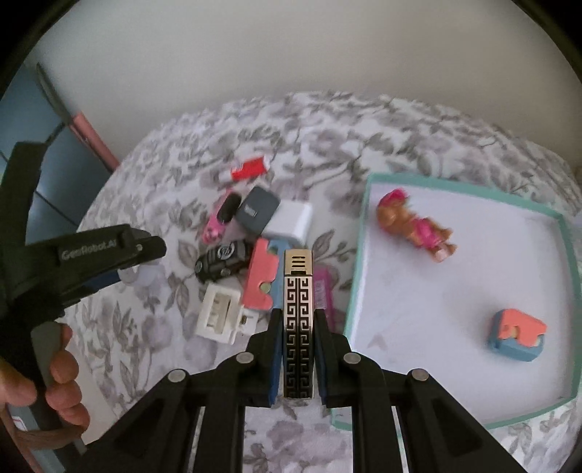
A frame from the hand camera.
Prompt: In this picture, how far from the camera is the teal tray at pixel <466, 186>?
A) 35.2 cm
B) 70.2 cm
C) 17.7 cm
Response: C

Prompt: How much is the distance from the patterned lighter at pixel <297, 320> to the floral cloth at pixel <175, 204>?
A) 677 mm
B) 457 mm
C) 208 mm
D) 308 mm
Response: D

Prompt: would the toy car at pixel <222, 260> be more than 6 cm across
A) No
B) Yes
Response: A

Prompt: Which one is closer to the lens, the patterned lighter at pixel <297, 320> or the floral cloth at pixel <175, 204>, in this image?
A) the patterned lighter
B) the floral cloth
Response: A

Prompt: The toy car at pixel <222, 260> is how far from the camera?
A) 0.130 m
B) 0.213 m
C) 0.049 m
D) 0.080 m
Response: B

